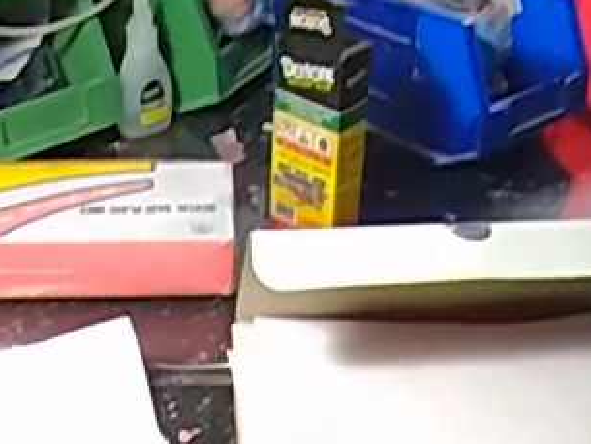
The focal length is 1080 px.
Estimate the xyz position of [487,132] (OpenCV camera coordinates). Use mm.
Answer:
(102, -48, 580)

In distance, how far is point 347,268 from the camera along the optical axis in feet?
1.13

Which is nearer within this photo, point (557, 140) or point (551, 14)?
point (551, 14)

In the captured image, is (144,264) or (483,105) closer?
(144,264)

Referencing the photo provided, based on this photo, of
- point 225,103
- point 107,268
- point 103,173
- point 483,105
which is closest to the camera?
point 107,268

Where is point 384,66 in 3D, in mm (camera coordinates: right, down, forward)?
(51, -88, 619)

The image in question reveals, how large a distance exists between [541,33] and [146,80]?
0.754 feet

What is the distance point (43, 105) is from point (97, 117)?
3.3 centimetres

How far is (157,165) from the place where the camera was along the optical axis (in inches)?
20.73

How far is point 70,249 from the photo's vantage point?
46.3 cm

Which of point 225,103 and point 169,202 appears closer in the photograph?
point 169,202

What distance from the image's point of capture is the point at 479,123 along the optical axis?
22.82 inches

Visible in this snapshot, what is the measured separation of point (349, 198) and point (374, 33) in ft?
0.45

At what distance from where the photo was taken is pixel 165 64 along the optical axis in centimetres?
62.1

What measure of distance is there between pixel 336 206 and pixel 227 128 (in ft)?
0.46

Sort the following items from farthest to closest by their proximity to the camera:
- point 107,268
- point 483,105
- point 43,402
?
1. point 483,105
2. point 107,268
3. point 43,402

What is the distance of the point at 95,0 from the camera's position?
59.3cm

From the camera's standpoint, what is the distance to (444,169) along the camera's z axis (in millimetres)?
604

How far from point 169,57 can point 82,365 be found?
287 millimetres

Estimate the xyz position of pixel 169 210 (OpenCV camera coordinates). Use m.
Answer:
(-0.057, -0.005, 0.489)

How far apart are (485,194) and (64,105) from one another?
0.765 feet

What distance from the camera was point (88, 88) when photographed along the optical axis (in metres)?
0.59

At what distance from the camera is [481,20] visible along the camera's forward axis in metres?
0.62
